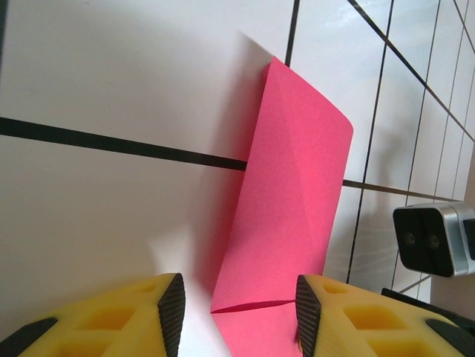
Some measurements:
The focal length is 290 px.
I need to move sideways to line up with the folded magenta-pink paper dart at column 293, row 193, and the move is 2.6 cm right.
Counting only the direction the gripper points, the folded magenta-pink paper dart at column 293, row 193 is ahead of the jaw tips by 5.4 cm.
